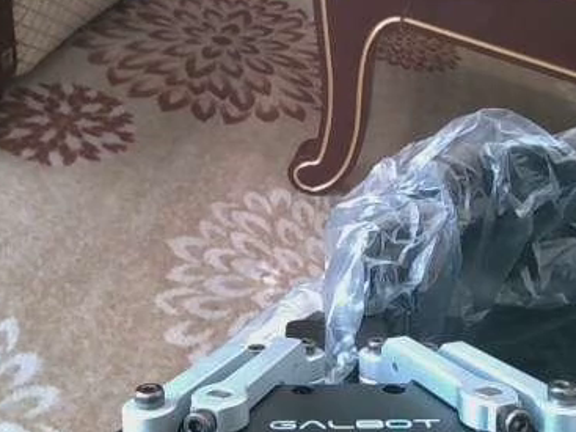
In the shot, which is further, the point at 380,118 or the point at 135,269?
the point at 380,118

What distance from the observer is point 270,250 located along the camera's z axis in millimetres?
852

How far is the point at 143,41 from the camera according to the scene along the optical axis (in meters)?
1.184

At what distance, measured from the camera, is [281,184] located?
3.148ft

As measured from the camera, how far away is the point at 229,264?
0.817m

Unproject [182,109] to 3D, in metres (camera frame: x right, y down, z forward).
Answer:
(-0.179, -0.183, 1.053)

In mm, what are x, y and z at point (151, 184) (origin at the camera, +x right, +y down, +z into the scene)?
(-197, -46, 897)

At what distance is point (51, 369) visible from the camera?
65.5 cm

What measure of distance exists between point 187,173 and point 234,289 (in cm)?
22.9

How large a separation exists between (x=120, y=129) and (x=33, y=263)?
29.6 centimetres

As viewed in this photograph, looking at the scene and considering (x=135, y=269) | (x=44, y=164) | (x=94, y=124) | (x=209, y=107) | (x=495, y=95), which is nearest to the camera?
(x=135, y=269)

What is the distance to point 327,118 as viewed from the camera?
870 mm

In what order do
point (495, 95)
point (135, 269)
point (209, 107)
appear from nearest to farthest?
point (135, 269) < point (209, 107) < point (495, 95)

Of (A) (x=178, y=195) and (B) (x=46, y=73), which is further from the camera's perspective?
(B) (x=46, y=73)

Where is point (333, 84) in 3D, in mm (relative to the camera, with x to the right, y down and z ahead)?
(62, -179, 829)

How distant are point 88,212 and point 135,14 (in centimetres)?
59.3

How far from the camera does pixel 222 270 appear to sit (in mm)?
805

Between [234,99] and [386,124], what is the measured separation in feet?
0.946

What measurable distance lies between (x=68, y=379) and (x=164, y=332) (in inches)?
4.53

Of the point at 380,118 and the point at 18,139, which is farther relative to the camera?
the point at 380,118

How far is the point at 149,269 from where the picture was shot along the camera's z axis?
2.564 ft

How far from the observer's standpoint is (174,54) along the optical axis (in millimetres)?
1177

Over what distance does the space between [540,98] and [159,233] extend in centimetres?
97.4
